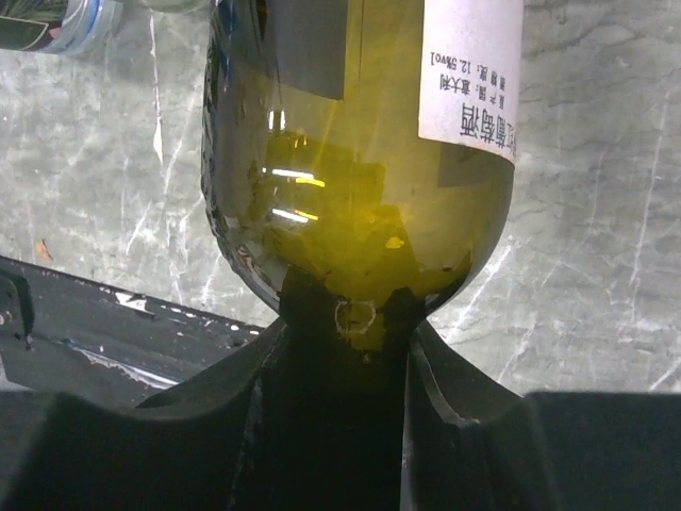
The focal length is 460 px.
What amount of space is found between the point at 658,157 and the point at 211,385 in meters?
0.214

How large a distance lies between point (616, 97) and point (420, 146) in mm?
159

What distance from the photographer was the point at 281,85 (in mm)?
96

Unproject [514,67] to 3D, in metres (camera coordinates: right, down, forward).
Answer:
(0.041, -0.044, 0.106)

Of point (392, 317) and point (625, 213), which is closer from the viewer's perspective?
point (392, 317)

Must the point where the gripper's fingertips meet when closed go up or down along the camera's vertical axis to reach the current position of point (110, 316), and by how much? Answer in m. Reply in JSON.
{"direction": "down", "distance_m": 0.031}

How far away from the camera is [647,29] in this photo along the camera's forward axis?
0.185 meters

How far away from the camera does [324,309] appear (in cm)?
10.4

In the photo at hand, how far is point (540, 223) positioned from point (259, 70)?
17.5cm

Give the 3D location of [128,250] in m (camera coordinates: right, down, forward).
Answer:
(-0.157, -0.004, 0.353)

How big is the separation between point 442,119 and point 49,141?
35.6cm

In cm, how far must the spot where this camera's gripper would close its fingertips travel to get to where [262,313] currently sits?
17.9

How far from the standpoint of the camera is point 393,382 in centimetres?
8.2

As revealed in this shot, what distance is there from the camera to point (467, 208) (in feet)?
0.314

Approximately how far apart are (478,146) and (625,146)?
0.148m

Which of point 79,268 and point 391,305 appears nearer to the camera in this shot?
point 391,305

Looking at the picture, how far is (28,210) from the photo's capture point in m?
0.387

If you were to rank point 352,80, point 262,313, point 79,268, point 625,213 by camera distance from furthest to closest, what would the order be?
1. point 79,268
2. point 262,313
3. point 625,213
4. point 352,80

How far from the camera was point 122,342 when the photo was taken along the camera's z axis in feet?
1.258

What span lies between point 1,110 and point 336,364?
1.303 ft

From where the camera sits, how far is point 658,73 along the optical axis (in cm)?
18.8

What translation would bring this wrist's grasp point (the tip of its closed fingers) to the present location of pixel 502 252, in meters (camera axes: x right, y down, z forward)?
(0.081, -0.019, 0.089)

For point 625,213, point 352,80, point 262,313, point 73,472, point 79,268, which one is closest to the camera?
point 73,472

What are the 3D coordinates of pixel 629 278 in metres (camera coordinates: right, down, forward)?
(0.142, 0.011, 0.216)

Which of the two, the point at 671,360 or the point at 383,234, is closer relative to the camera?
the point at 383,234

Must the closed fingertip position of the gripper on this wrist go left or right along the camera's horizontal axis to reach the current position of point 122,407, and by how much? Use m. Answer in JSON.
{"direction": "left", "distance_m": 0.021}

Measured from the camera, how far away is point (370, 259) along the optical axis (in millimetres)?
95
